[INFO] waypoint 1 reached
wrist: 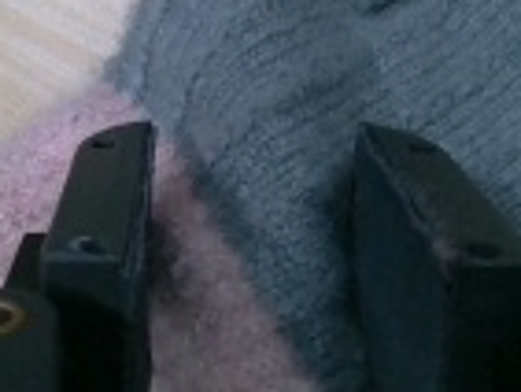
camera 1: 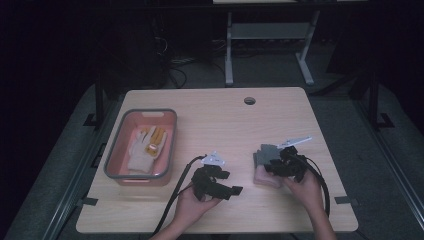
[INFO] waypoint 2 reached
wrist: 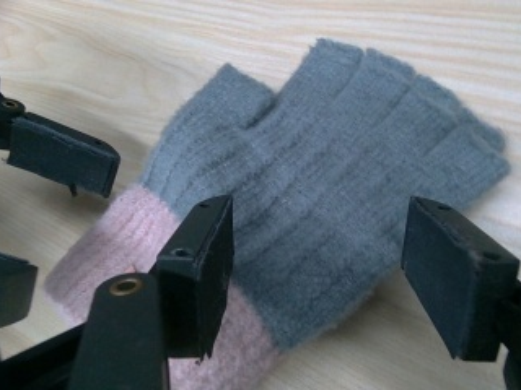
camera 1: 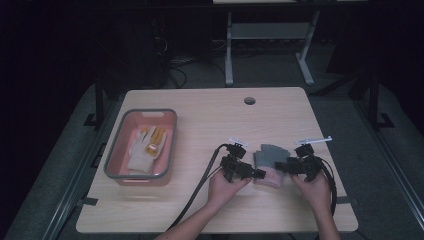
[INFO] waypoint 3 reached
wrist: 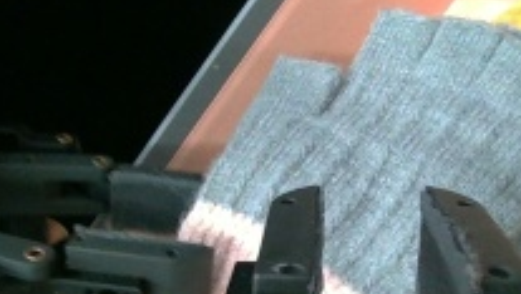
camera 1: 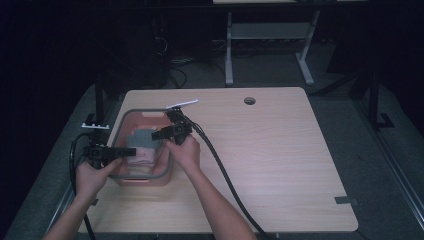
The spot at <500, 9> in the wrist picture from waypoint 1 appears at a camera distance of 12.6 centimeters.
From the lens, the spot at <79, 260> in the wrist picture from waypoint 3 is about 15.7 centimeters away.
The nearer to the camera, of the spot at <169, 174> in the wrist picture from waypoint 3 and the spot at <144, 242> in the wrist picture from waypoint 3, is the spot at <144, 242> in the wrist picture from waypoint 3.
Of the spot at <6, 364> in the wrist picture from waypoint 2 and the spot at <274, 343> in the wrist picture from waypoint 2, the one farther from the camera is the spot at <274, 343> in the wrist picture from waypoint 2.
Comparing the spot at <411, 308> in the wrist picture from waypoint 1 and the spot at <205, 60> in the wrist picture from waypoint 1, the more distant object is the spot at <205, 60> in the wrist picture from waypoint 1.
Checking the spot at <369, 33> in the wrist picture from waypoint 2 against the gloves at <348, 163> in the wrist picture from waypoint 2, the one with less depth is the gloves at <348, 163> in the wrist picture from waypoint 2.
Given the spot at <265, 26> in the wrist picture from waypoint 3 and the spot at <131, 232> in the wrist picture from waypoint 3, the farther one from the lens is the spot at <265, 26> in the wrist picture from waypoint 3.
